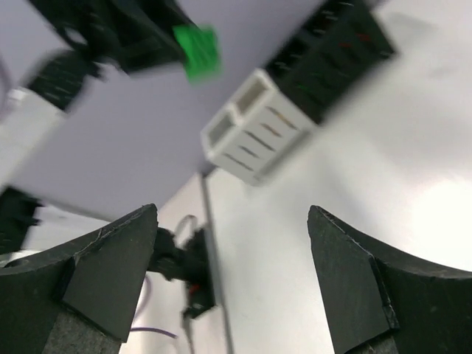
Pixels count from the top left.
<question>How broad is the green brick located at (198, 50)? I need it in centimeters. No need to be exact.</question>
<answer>3</answer>
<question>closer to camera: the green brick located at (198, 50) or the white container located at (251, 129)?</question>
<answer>green brick</answer>
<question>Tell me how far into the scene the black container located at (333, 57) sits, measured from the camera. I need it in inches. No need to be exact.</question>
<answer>19</answer>
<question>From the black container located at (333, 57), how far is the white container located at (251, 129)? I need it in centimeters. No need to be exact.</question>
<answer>19</answer>
